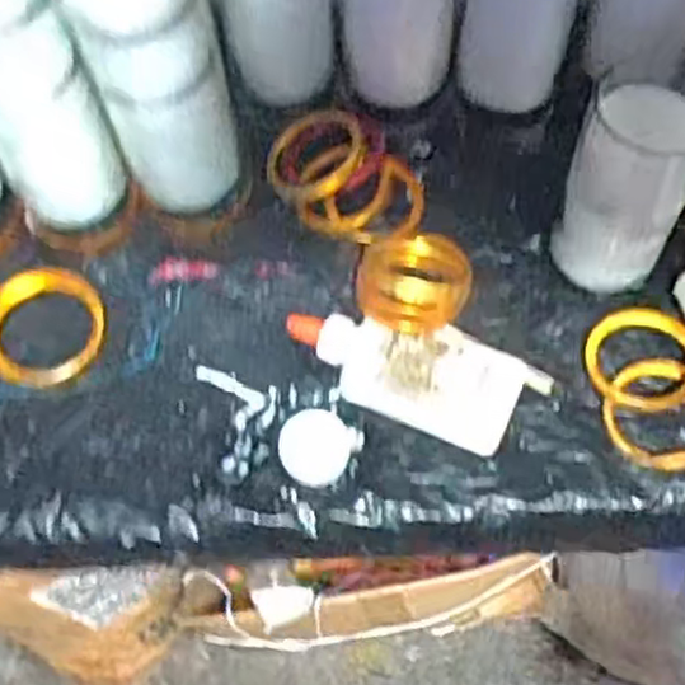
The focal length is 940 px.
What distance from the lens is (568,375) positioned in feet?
1.828

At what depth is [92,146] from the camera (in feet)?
1.759

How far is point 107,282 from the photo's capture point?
1.912ft

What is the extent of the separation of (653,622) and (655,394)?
512 mm

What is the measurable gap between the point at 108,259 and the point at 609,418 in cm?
31.9

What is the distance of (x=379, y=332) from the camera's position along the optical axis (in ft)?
1.771

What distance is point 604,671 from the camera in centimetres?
109.0

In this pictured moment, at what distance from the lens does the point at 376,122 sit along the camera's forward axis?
24.42 inches

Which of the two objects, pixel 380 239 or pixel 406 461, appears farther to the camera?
pixel 380 239

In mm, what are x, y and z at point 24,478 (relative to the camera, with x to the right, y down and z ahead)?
(-179, 77, 530)

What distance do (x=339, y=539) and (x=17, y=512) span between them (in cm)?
18.2

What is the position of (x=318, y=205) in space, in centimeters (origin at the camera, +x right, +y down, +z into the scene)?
(-1.5, -8.5, 58.9)

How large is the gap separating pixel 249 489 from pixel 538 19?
0.326 m

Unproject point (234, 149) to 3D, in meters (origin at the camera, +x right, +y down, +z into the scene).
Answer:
(-0.063, -0.113, 0.559)

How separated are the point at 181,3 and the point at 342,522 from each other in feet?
0.918

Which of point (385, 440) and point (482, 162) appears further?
point (482, 162)

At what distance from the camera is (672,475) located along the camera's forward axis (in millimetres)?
522

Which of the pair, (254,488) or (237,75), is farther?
(237,75)

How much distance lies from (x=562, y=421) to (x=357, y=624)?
1.726 ft

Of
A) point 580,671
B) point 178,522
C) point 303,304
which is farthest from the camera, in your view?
point 580,671

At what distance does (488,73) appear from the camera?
0.597 m

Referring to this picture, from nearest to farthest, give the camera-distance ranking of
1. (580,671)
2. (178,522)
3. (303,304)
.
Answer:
(178,522)
(303,304)
(580,671)

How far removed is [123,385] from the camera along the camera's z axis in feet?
1.822
